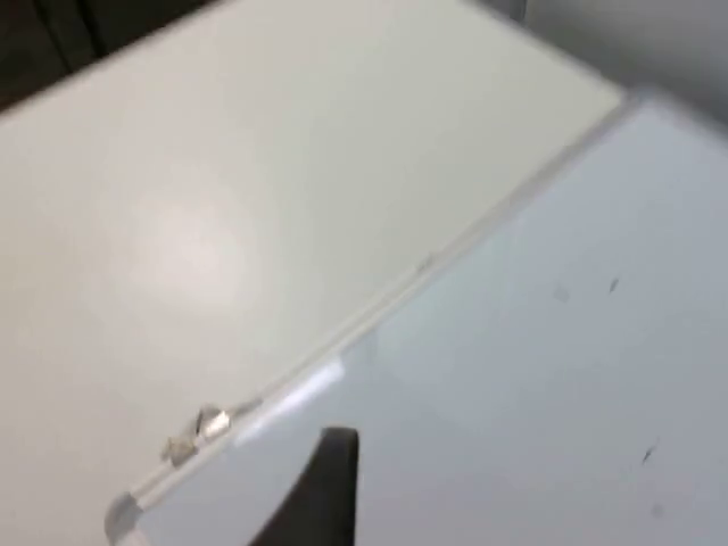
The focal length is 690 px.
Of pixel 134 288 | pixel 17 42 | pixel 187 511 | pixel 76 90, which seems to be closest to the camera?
pixel 187 511

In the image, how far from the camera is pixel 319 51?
74.9cm

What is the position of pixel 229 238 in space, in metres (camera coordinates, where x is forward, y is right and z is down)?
(0.605, -0.117, -0.048)

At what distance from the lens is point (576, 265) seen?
0.566 m

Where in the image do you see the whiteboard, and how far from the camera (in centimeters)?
(545, 374), 51.0 centimeters

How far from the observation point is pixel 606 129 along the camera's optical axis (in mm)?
656

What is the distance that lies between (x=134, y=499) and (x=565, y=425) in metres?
0.299

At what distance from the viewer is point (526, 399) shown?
499 mm

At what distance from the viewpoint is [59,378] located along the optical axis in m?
0.531

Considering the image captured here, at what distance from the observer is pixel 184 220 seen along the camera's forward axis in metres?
0.620

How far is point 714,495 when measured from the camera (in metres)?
0.456

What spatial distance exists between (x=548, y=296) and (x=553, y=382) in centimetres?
7.7

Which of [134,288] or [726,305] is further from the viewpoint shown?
[134,288]

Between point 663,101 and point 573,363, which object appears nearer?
point 573,363

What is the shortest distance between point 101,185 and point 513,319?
394mm

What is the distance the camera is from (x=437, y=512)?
0.455m

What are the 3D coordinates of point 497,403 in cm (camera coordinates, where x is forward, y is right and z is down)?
(49.8, 9.7, 7.9)

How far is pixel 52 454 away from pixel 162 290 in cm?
15.1
